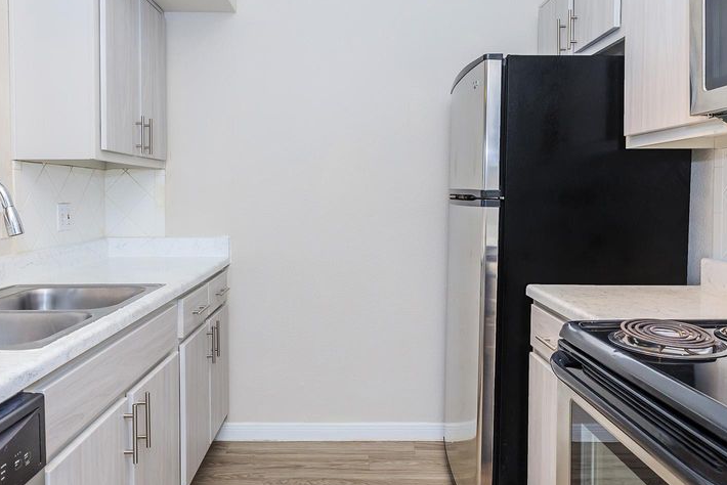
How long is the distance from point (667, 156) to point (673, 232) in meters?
0.26

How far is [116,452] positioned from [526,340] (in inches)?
51.6

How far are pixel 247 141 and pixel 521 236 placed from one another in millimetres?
1489

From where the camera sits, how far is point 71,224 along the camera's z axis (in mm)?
2621

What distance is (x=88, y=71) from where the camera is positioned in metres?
2.16

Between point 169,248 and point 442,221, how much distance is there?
1323 mm

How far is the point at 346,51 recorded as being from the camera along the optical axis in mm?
2939

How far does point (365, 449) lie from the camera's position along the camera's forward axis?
2954 millimetres

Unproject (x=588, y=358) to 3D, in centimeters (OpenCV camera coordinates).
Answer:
(49, 25, 135)

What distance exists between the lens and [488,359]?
2.14m

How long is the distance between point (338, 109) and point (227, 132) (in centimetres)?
55

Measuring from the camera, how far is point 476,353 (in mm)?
2198

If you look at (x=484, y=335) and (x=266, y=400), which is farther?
(x=266, y=400)

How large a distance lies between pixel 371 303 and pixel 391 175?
632 mm

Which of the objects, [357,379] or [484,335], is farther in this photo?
[357,379]

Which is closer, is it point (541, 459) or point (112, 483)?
point (112, 483)

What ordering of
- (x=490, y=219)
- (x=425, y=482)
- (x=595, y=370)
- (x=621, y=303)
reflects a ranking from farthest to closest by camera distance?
(x=425, y=482)
(x=490, y=219)
(x=621, y=303)
(x=595, y=370)

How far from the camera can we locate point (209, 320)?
2601 millimetres

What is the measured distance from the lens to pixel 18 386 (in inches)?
42.4

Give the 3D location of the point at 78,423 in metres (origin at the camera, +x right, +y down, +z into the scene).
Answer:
(-0.60, 0.38, 1.33)

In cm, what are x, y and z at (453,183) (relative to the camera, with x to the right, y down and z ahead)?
(38, -25, 260)

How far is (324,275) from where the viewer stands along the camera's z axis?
3.02m

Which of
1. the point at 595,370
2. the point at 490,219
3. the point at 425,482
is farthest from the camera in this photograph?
the point at 425,482
